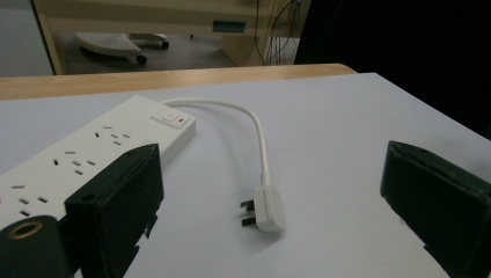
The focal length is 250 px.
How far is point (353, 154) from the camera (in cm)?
35.0
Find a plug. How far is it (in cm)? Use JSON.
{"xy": [264, 205], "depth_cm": 21.0}
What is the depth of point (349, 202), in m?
0.280
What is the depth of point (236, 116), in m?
0.363
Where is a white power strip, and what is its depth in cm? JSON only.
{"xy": [141, 123], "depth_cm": 27.3}
